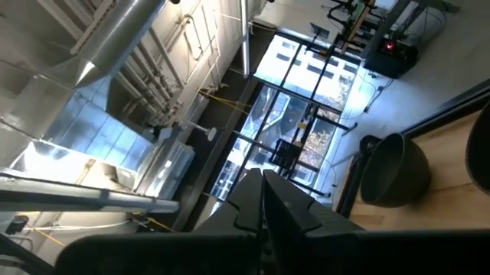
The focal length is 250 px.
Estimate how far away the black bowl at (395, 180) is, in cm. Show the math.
Real size ≈ 12.4 cm
Edges: (380, 205), (415, 144)
Size in the image = √((415 - 380)² + (205 - 144)²) = 70 px
Distance from the camera = focal length · real size / size in the image = 250 · 12.4 / 70 = 44.3 cm
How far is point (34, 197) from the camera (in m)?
1.562
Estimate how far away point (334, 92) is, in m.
4.612
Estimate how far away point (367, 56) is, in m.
3.344
